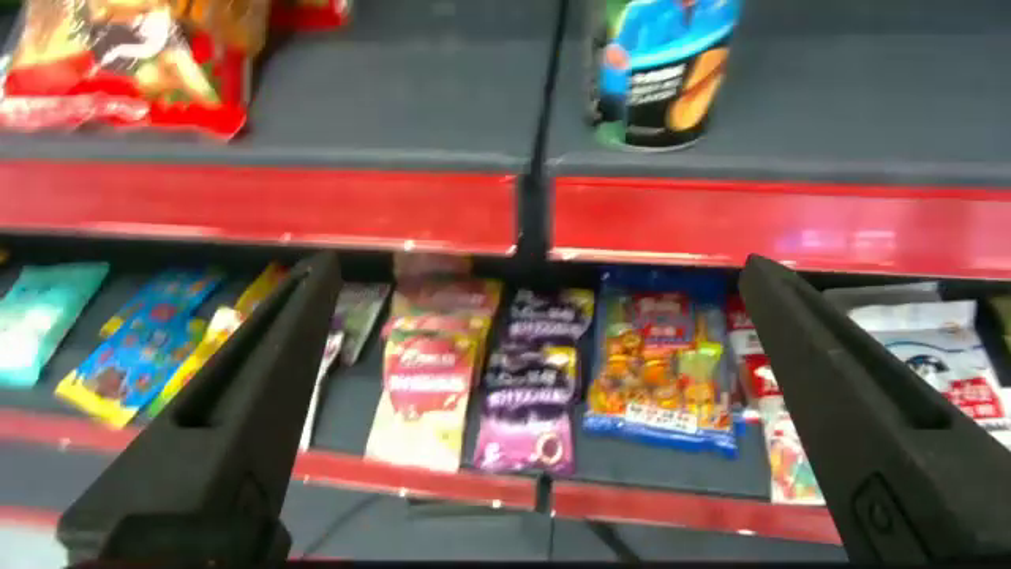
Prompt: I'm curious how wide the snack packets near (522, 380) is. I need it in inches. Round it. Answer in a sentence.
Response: The true width of the snack packets near (522, 380) is 4 inches.

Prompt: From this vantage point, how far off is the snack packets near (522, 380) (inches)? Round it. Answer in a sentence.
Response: The camera is separated from the snack packets near (522, 380) by 25 inches.

